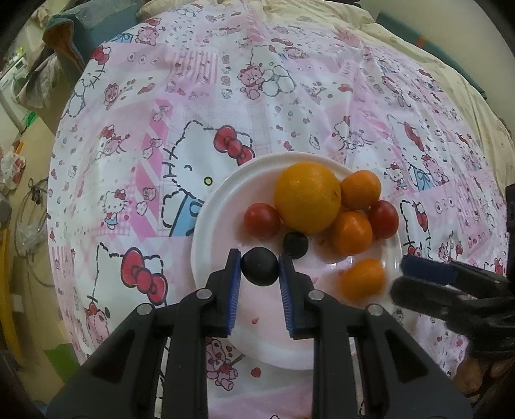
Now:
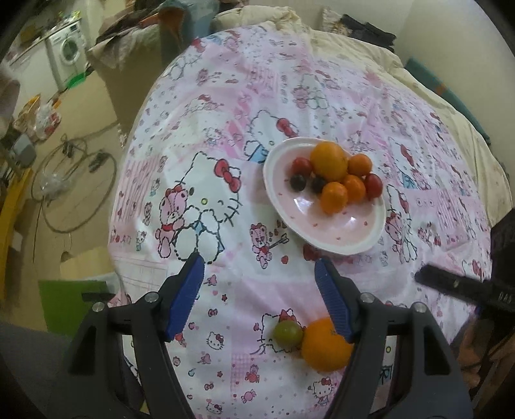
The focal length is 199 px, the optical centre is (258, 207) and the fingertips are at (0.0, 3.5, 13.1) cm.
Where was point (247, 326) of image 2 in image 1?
out of view
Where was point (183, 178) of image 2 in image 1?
[94, 291]
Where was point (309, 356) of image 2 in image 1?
out of view
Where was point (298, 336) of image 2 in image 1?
out of view
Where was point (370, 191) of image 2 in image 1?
[380, 230]
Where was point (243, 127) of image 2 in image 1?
[157, 171]
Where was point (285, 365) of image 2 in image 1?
out of view
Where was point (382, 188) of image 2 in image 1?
[397, 220]
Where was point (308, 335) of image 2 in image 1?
out of view
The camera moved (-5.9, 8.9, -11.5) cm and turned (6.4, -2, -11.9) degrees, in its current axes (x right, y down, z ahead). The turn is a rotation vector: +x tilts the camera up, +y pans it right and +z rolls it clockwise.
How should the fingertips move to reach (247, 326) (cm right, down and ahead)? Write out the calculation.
Match in image 1: out of view, so can't triangulate
Depth by eye ≈ 17.2 cm
Right of the camera ≈ -1.1 cm
Down from the camera ≈ 11.8 cm
Offset = (right, down, depth) - fingertips = (-1.1, 11.8, 17.2) - (0.0, 3.5, 13.1) = (-1.1, 8.3, 4.1) cm
Is that point where the fingertips would close? no
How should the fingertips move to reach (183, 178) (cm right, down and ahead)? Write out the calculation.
Match in image 1: (94, 291)
Lens distortion: too large to triangulate
Depth by eye ≈ 22.6 cm
Right of the camera ≈ -9.0 cm
Down from the camera ≈ -3.4 cm
Offset = (right, down, depth) - fingertips = (-9.0, -3.4, 22.6) - (0.0, 3.5, 13.1) = (-9.0, -6.9, 9.5) cm
Is that point where the fingertips would close? no
